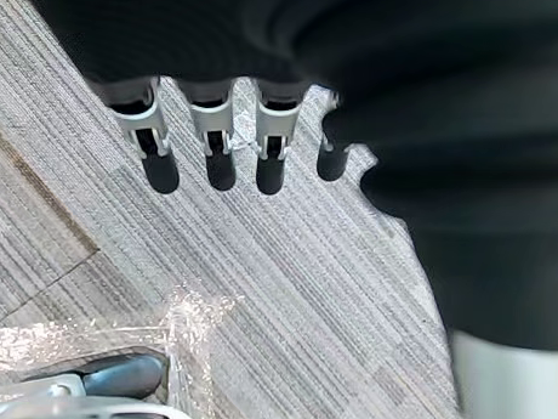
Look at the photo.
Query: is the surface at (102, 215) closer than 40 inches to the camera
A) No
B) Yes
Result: B) Yes
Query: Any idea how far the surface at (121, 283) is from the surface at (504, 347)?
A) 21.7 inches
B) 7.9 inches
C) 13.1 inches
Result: A) 21.7 inches
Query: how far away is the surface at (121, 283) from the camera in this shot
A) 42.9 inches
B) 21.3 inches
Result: B) 21.3 inches
